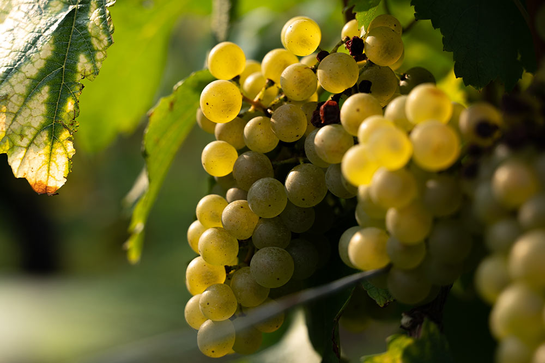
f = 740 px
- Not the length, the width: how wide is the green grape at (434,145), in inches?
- About 0.6 in
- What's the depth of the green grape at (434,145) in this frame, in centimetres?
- About 20.1 cm
